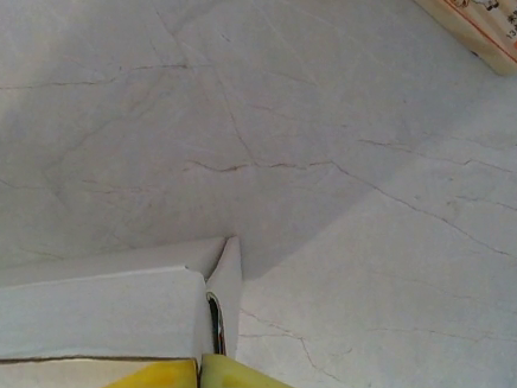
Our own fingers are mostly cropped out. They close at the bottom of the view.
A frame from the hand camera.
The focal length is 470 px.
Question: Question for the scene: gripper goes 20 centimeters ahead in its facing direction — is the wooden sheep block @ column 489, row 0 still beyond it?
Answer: No

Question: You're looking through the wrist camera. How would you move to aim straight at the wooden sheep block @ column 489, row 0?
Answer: 12.1 centimeters right and 6.4 centimeters up in the tool frame.

